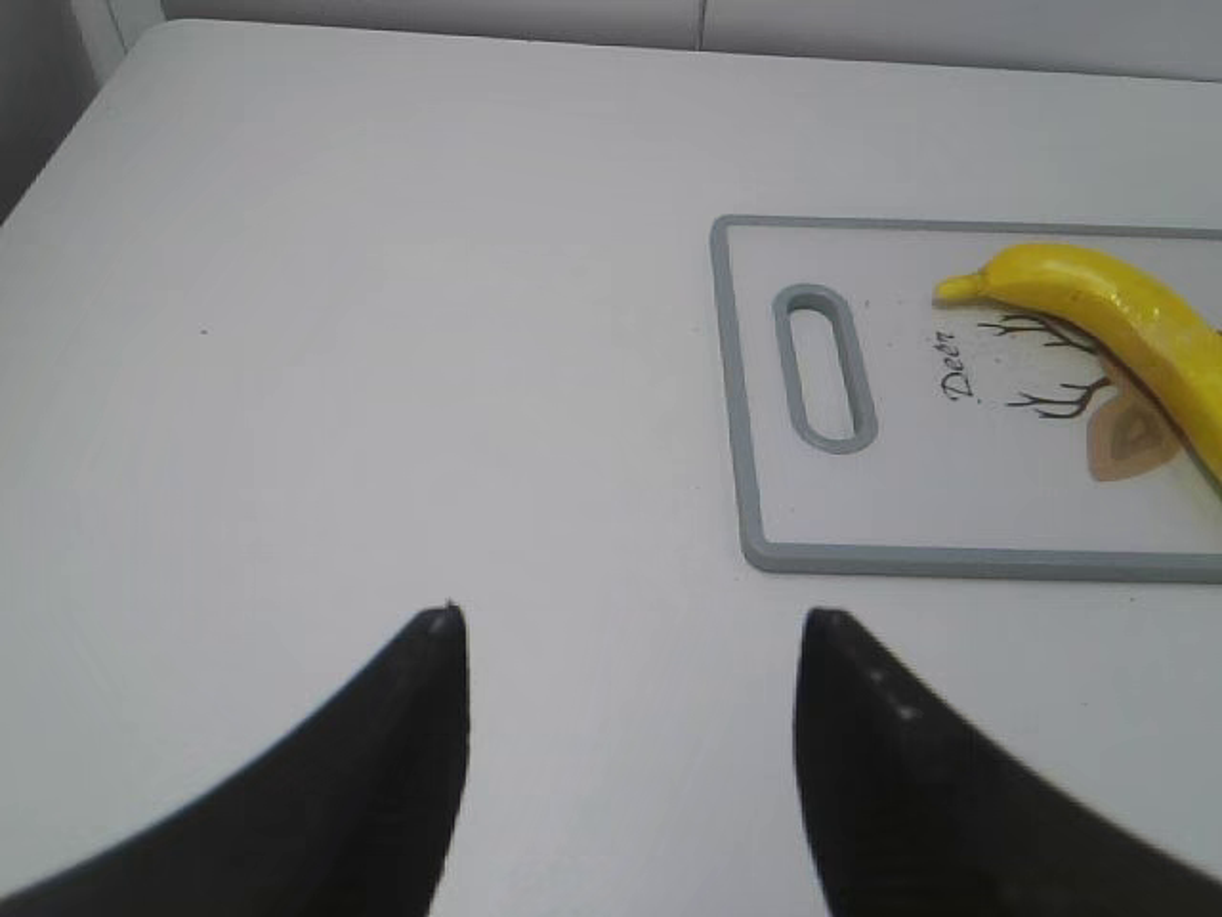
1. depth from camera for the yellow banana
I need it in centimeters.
44.6 cm
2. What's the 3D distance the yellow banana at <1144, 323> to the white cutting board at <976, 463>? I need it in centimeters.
11.1 cm
